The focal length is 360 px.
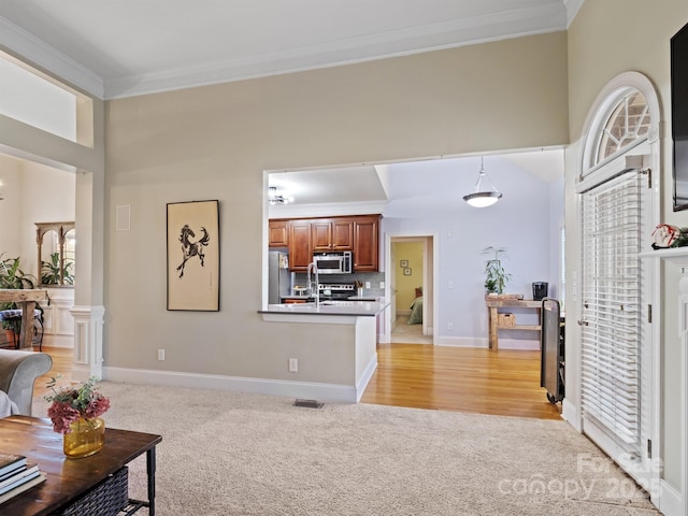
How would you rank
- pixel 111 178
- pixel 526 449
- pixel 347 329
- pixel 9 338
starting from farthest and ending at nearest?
pixel 9 338 > pixel 111 178 > pixel 347 329 > pixel 526 449

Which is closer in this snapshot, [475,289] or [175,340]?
[175,340]

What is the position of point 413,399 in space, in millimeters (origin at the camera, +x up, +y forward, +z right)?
(-1368, 3508, 671)

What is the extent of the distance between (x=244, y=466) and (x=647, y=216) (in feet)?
9.15

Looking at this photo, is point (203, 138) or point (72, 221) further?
point (72, 221)

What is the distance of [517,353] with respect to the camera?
18.5 ft

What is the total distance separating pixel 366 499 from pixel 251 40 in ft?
12.5

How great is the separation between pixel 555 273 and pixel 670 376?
13.9 ft

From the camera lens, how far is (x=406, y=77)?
3.36 m

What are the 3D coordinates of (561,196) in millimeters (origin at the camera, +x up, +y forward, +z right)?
(922, 5410, 3248)

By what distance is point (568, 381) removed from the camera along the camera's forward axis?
3023 millimetres

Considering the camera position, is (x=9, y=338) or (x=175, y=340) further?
(x=9, y=338)

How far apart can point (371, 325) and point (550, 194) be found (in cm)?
379

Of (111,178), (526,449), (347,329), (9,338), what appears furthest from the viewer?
(9,338)

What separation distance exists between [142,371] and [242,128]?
285cm

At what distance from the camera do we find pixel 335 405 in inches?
130

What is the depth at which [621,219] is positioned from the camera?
89.6 inches

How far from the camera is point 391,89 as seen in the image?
3.39 meters

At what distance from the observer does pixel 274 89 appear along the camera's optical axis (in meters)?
3.68

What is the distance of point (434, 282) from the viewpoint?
636cm

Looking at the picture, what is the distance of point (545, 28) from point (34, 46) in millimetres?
4604

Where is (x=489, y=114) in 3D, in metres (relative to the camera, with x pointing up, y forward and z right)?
(1.26, 3.17, 1.27)

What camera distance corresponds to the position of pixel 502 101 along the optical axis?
314 centimetres
